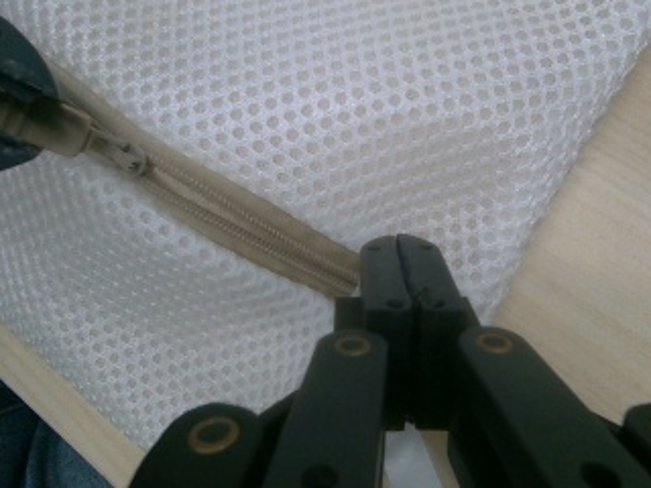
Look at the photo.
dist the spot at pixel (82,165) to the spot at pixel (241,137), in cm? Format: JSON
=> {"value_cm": 4.3}
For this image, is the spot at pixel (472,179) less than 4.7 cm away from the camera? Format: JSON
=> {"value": false}
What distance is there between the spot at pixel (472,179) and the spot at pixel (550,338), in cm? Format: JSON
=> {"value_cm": 4.3}
